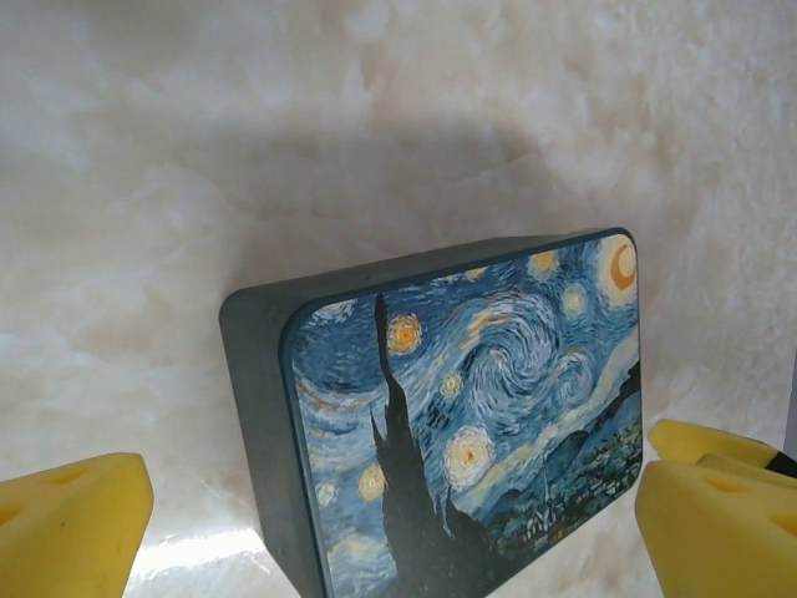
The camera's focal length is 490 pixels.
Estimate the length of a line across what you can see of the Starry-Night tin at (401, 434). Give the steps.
Real span ≈ 18.0 cm
Opposite edges: (250, 465), (639, 387)
Apparent span = sqrt((639 - 250)^2 + (465 - 387)^2) = 397 px
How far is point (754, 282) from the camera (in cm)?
47.7
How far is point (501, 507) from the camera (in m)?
0.187
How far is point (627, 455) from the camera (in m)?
0.234
